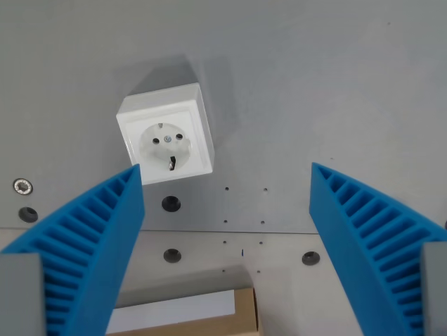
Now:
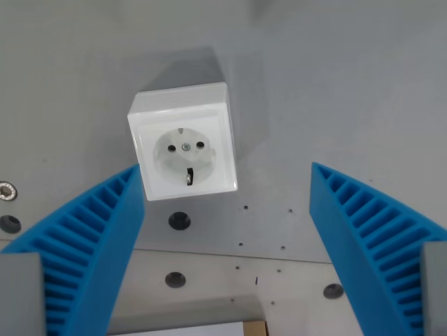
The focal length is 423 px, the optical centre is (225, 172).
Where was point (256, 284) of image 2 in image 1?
[242, 256]
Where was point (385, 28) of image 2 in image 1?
[328, 28]
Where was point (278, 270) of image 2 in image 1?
[260, 242]
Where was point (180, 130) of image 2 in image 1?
[160, 125]
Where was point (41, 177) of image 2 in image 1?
[51, 172]
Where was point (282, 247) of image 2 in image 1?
[262, 222]
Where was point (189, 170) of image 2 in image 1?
[172, 158]
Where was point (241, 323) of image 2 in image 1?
[232, 291]
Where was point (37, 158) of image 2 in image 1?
[47, 157]
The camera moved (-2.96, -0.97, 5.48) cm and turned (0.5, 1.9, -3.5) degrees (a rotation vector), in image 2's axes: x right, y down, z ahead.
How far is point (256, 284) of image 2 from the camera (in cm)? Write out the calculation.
Match in image 1: (242, 256)
Lens distortion: small
Corrected for the turn = (242, 256) rotated by (-0.5, -1.9, 3.5) degrees = (223, 260)
Disparity in x = 223 − 256 = -33 px
Pixels from centre = 223 − 225 = -2 px
Depth = (focal length × move right − pixels from centre × move ahead) ÷ disparity = (423 × (-2.96) − (-2) × 5.48) ÷ (-33) = (-1252.08 − (-10.96)) ÷ (-33) = -1241.12 ÷ (-33) = 37.6 cm
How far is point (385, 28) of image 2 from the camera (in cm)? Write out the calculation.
Match in image 1: (328, 28)
Lens distortion: small
Corrected for the turn = (328, 28) rotated by (-0.5, -1.9, 3.5) degrees = (321, 39)
Disparity in x = 321 − 385 = -64 px
Pixels from centre = 321 − 225 = 96 px
Depth = (focal length × move right − pixels from centre × move ahead) ÷ disparity = (423 × (-2.96) − 96 × 5.48) ÷ (-64) = (-1252.08 − 526.08) ÷ (-64) = -1778.16 ÷ (-64) = 27.8 cm
